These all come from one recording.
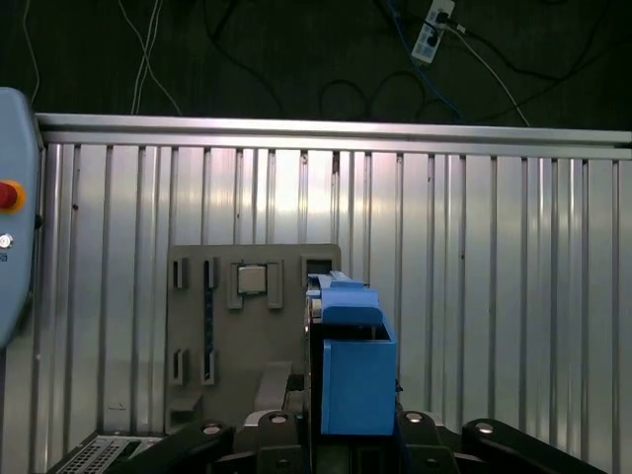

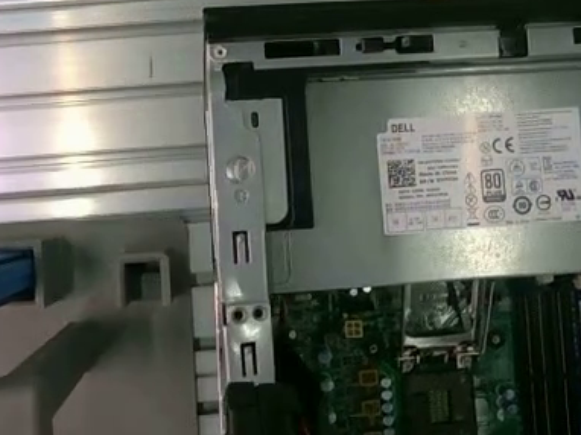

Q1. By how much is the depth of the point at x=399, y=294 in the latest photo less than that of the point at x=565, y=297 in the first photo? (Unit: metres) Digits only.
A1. 0.120

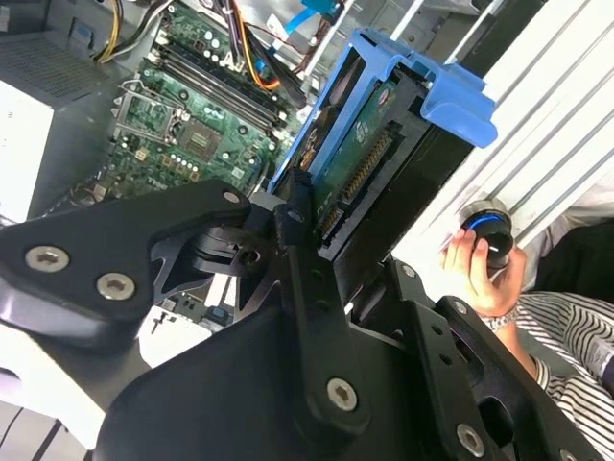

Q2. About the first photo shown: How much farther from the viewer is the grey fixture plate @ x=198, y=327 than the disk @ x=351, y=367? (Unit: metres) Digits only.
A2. 0.352

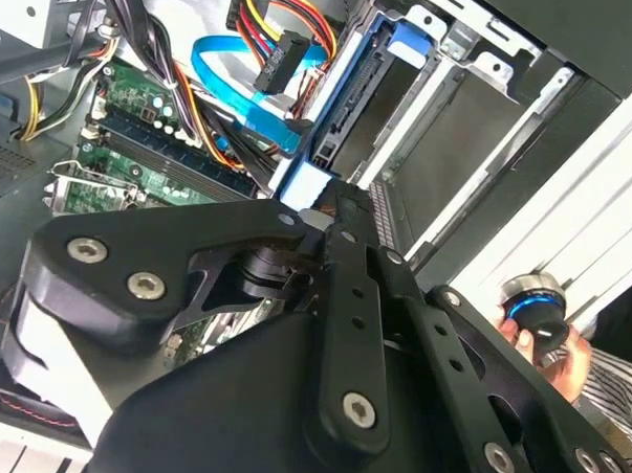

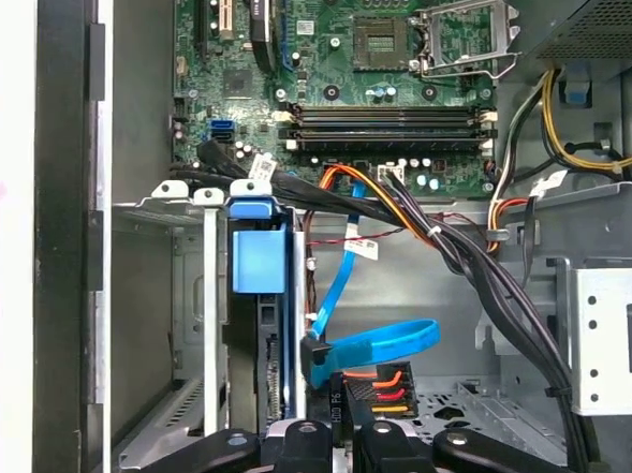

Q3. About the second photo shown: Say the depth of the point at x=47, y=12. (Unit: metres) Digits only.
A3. 0.360

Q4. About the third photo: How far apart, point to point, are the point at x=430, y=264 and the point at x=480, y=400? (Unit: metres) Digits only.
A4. 0.478

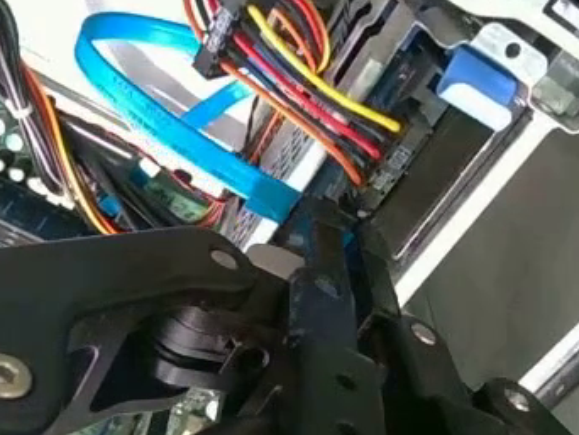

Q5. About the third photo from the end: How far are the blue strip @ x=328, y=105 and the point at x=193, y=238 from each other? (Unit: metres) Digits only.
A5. 0.130

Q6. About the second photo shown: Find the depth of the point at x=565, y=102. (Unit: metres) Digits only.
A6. 0.235

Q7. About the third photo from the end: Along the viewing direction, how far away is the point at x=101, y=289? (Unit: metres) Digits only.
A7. 0.066

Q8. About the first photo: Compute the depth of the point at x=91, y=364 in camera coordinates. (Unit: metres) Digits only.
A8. 0.471

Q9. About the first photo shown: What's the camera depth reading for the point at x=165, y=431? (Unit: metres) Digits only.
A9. 0.469

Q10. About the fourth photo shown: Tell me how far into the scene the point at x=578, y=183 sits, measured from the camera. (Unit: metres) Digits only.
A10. 0.371

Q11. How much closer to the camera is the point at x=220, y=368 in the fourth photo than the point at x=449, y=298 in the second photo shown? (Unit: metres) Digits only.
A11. 0.309

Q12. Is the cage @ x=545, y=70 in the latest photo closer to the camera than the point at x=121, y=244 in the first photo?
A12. yep

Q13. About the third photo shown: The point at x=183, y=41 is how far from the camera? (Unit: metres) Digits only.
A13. 0.396

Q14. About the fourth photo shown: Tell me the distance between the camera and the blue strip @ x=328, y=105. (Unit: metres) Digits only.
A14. 0.197

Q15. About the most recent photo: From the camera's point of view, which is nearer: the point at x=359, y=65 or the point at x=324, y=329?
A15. point at x=324, y=329

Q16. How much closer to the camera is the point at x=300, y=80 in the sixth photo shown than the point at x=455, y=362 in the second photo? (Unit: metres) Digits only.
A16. 0.224

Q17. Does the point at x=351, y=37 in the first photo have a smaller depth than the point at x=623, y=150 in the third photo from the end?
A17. nope

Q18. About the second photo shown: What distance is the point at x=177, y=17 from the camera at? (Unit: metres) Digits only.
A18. 0.371

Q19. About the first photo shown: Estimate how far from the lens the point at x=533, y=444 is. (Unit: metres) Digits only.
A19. 0.101

